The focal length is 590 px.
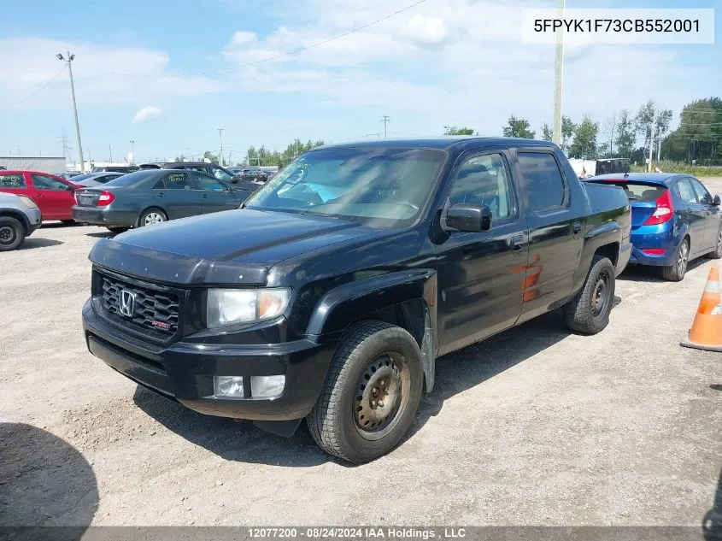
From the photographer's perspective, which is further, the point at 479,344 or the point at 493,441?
the point at 479,344

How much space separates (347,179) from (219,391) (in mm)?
1942

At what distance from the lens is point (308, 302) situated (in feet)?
10.1

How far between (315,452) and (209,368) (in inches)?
41.5

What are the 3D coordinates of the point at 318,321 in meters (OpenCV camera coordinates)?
(-0.22, 0.27, 3.09)

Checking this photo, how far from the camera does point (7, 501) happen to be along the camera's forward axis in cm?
313

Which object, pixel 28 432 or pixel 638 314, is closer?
pixel 28 432

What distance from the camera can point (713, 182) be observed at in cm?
4794

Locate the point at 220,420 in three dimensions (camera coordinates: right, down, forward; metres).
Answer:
(-0.98, 1.04, 4.09)

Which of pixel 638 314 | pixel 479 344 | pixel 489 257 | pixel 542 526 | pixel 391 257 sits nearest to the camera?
pixel 542 526

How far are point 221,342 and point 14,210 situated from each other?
1070 centimetres

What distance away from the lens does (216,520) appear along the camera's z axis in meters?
2.98

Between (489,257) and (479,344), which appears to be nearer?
(489,257)

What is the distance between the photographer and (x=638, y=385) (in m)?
4.73

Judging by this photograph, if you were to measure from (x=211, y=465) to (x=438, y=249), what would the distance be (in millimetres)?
1932

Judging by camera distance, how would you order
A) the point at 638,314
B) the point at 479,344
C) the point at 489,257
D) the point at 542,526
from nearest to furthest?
1. the point at 542,526
2. the point at 489,257
3. the point at 479,344
4. the point at 638,314

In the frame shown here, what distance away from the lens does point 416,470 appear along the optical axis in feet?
11.3

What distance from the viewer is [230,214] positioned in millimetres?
4336

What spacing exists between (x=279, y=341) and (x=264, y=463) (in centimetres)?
99

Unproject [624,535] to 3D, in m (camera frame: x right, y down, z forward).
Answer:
(1.27, 1.28, 2.85)

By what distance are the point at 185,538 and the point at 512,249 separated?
294cm

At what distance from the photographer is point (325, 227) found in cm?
368

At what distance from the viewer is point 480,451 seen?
3664 mm
